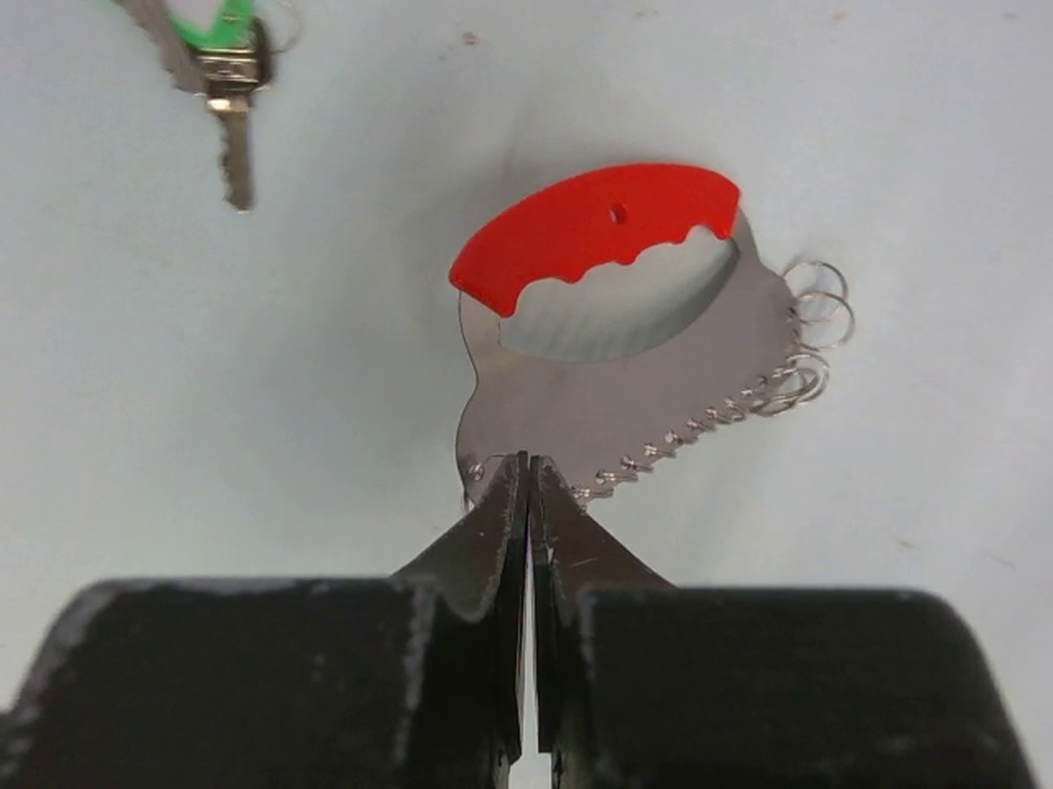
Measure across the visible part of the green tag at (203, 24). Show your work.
Actual size ≈ 1.9 cm
Edges: (175, 24), (250, 24)
Size in pixels = 250 − 175 = 75 px
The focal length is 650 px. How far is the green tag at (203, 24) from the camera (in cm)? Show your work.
Distance from the camera = focal length × actual size / size in pixels = 650 × 1.9 / 75 = 16.5 cm
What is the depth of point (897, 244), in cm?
25.0
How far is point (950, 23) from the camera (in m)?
0.239
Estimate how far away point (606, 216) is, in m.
0.184
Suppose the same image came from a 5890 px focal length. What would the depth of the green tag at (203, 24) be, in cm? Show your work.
Distance from the camera = focal length × actual size / size in pixels = 5890 × 1.9 / 75 = 149.2 cm
